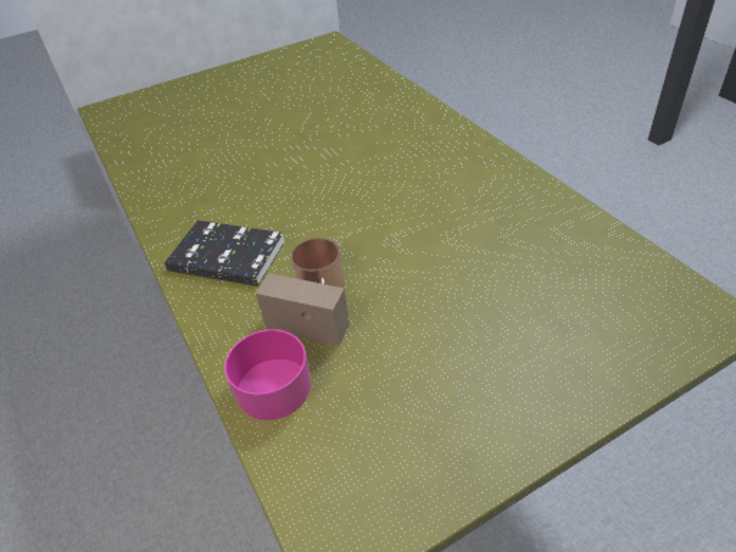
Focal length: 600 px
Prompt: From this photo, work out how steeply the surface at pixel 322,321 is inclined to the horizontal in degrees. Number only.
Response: 90

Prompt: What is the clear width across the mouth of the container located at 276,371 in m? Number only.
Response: 0.121

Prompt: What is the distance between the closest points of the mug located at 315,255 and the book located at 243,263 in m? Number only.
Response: 0.073

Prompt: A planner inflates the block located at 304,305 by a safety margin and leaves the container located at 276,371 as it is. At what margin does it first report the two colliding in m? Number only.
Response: 0.049

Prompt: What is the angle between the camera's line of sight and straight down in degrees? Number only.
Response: 46

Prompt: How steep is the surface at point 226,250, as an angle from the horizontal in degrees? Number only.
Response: 0

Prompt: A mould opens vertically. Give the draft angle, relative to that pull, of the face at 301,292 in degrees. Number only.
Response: 90

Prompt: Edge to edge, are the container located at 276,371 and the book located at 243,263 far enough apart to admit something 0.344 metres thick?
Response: no

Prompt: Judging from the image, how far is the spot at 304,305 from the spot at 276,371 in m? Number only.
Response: 0.121

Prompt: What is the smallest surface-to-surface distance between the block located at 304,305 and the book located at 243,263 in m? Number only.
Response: 0.078

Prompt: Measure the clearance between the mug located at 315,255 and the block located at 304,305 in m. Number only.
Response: 0.011

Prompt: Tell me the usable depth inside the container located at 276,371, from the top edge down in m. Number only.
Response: 0.071

